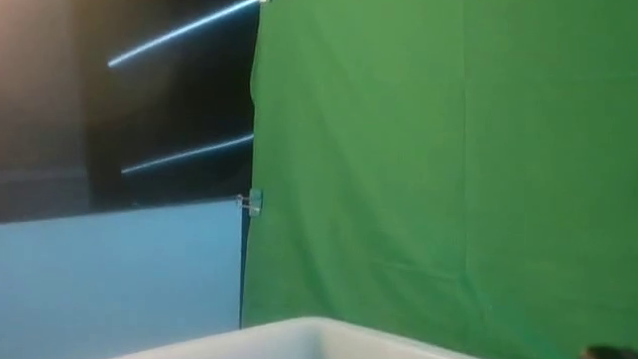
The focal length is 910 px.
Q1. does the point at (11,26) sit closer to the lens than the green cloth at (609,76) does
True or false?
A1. false

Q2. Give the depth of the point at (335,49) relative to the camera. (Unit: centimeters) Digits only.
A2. 100.4

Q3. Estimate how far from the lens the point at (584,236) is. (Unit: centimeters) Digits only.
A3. 76.4

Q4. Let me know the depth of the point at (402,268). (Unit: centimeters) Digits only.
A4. 92.6

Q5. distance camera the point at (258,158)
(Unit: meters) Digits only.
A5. 1.111

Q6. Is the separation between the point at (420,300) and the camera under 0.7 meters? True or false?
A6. false

